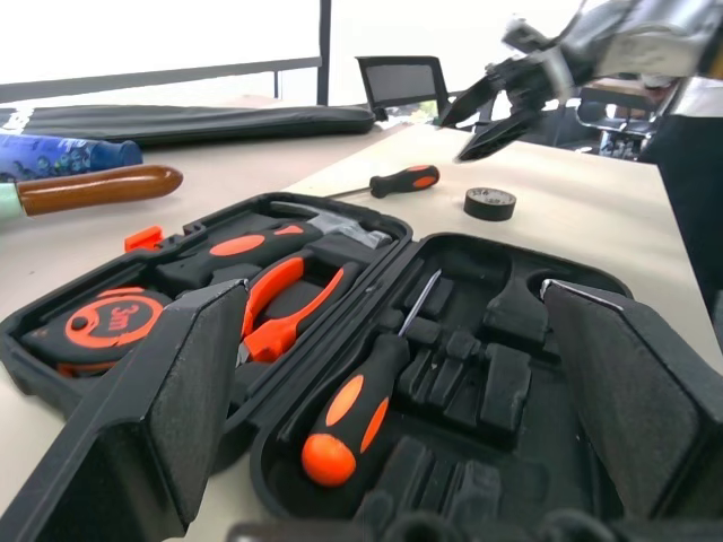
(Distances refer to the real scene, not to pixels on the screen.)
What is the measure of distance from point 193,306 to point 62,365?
15.9 cm

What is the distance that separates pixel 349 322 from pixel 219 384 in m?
0.150

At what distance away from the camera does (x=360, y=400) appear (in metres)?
0.187

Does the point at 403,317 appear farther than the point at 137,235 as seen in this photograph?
No

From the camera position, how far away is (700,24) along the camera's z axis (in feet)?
1.072

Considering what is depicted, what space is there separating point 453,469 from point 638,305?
11.9cm

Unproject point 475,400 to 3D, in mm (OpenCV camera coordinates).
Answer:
(52, 60, 208)

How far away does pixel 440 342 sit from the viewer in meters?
0.235

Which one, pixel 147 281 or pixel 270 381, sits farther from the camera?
pixel 147 281

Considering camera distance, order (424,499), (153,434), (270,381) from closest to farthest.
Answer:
(153,434) → (424,499) → (270,381)

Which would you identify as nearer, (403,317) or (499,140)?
(403,317)

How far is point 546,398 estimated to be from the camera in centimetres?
22.1

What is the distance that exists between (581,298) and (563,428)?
140mm

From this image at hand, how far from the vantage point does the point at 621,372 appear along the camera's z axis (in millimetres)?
74

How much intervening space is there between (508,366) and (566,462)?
48 millimetres

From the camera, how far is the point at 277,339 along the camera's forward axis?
218mm

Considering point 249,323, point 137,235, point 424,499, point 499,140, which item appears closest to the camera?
point 424,499

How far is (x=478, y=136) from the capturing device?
1.406 ft

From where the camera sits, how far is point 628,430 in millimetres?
71

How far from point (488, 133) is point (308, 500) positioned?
0.364 m

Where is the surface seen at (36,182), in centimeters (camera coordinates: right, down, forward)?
(-26.0, -7.2, 35.3)

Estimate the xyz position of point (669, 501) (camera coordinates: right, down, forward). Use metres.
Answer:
(0.044, 0.033, 0.063)

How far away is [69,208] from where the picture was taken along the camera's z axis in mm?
364
